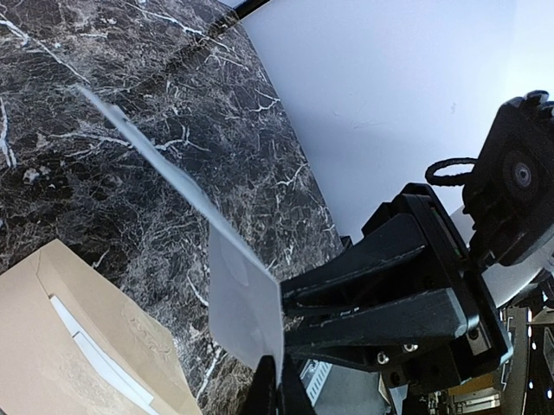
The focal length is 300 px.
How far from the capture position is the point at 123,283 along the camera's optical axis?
24.5 cm

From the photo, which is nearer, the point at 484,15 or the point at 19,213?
the point at 19,213

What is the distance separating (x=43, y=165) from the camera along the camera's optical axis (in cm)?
20.7

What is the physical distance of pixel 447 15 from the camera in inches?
20.83

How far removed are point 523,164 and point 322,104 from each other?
0.713m

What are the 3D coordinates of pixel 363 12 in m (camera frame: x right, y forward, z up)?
(0.240, 0.621, 0.503)

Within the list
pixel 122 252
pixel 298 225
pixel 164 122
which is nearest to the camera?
pixel 122 252

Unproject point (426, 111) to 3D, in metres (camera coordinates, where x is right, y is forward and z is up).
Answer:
(0.381, 0.627, 0.235)

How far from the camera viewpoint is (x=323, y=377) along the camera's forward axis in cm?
46.7

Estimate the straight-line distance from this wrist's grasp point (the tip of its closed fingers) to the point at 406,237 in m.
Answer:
0.073

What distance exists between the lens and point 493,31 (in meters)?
0.486

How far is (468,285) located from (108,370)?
260 mm

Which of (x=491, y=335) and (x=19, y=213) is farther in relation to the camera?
(x=19, y=213)

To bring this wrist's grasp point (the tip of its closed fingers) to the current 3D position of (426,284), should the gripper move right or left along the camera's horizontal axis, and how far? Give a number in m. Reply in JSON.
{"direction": "right", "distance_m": 0.066}

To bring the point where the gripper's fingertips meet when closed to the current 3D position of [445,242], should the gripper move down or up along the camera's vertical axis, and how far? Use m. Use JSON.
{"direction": "up", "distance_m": 0.039}

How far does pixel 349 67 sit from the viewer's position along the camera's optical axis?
678mm

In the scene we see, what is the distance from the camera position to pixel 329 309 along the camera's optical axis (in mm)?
130

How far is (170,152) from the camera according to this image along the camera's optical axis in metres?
0.347

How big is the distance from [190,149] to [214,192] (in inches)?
2.63

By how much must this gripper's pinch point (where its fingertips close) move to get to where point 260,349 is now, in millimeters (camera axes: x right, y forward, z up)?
(-5, 4, 4)

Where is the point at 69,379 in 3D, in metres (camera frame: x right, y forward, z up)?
(-0.156, 0.168, -0.133)

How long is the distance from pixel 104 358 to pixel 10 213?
140 millimetres

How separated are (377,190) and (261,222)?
39.4 cm

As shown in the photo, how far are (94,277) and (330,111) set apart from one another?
26.43 inches

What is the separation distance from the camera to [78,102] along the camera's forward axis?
251 millimetres

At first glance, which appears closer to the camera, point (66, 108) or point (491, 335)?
point (491, 335)

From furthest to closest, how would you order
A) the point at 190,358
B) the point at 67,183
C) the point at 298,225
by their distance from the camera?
the point at 298,225
the point at 190,358
the point at 67,183
